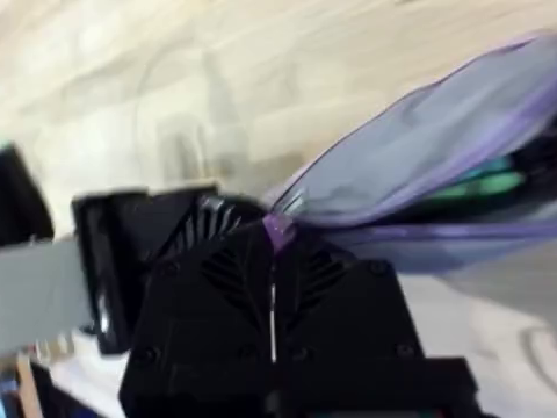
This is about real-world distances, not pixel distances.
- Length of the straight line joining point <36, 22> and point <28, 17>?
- 1.0 inches
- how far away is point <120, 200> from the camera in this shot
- 10.6 inches
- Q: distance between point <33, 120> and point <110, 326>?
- 19.6 inches
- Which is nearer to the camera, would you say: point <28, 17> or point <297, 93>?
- point <297, 93>
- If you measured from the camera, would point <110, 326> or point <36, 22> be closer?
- point <110, 326>
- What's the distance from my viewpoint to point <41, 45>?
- 22.1 inches
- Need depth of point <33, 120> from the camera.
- 24.7 inches
